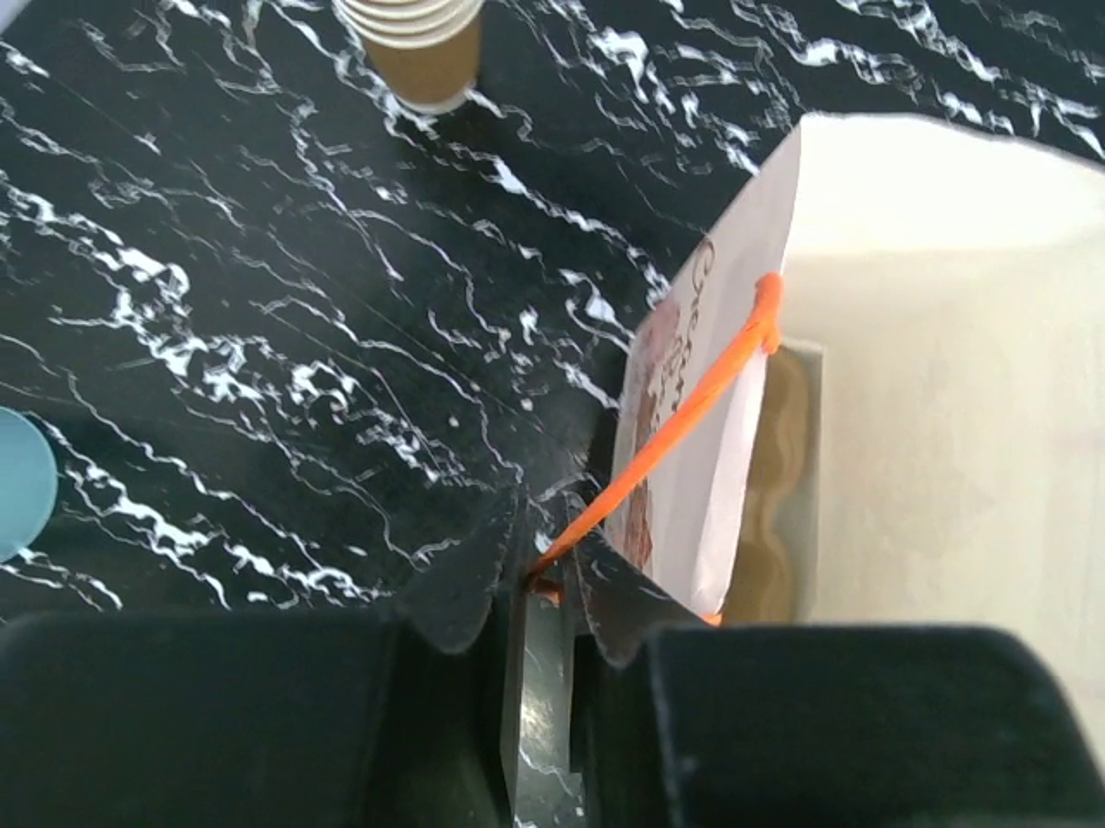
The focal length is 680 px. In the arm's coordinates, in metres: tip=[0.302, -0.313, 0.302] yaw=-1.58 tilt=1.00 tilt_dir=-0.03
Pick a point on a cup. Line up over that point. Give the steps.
Cup: pixel (423, 52)
Going straight down, the gripper lands at: (534, 512)
Gap right in the image ≈ -0.068 m
Gap up in the image ≈ 0.256 m
Image right, in the arm's axes = (cos(yaw), sin(yaw)) = (cos(-1.58), sin(-1.58)) = (-0.009, -1.000)
Image up, in the arm's axes = (-sin(yaw), cos(yaw)) = (1.000, -0.009)
Move = gap right × image right + gap up × image up = -0.068 × (-0.009, -1.000) + 0.256 × (1.000, -0.009) = (0.257, 0.066) m
Target = tip + move = (0.302, -0.313) + (0.257, 0.066) = (0.559, -0.247) m
Length of the move = √(0.257² + 0.066²) = 0.265 m
Lined up already (within 0.02 m)? 0.265 ≥ 0.02, so no
